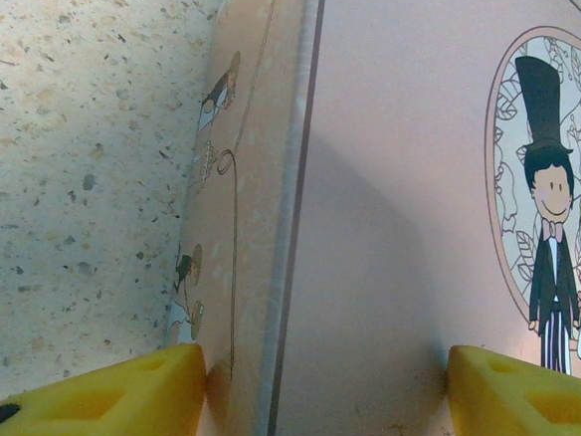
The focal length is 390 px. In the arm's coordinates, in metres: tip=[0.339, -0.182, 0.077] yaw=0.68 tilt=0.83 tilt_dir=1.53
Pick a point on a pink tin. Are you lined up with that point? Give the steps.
Pink tin: at (378, 237)
Spot straight below the gripper: (323, 367)
Offset right in the picture ≈ 0.006 m
Offset up in the picture ≈ 0.031 m
Picture right, in the arm's axes = (cos(yaw), sin(yaw)) = (cos(0.68), sin(0.68)) = (0.778, 0.629)
Picture up, in the arm's axes = (-sin(yaw), cos(yaw)) = (-0.629, 0.778)
Move = offset right × picture right + offset up × picture up = 0.006 × (0.778, 0.629) + 0.031 × (-0.629, 0.778) = (-0.015, 0.028) m
New position = tip + move = (0.339, -0.182) + (-0.015, 0.028) = (0.324, -0.154) m
Length of the move = √((-0.015)² + 0.028²) = 0.032 m
Lined up (within 0.02 m)? 0.032 ≥ 0.02, so no
